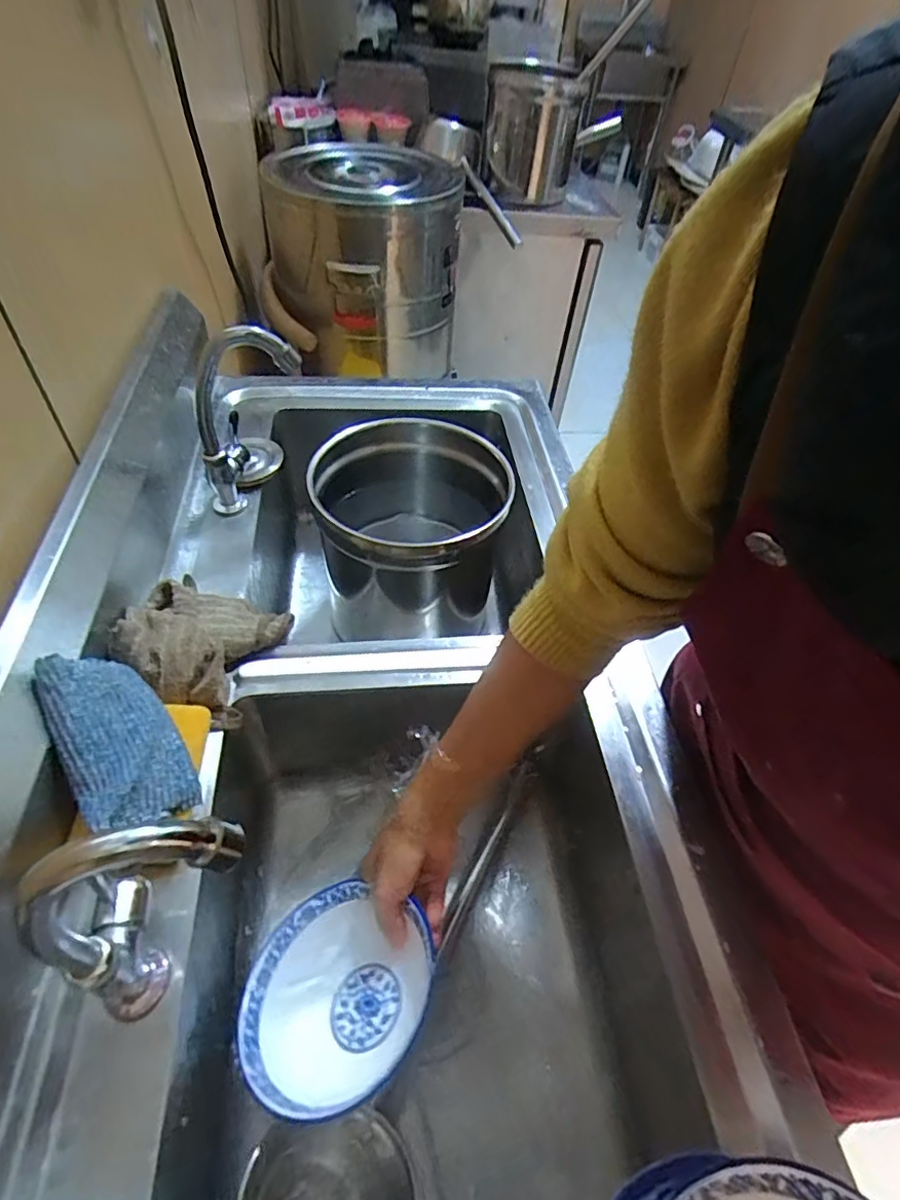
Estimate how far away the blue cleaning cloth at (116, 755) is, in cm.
39.9
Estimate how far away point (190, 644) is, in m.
0.462
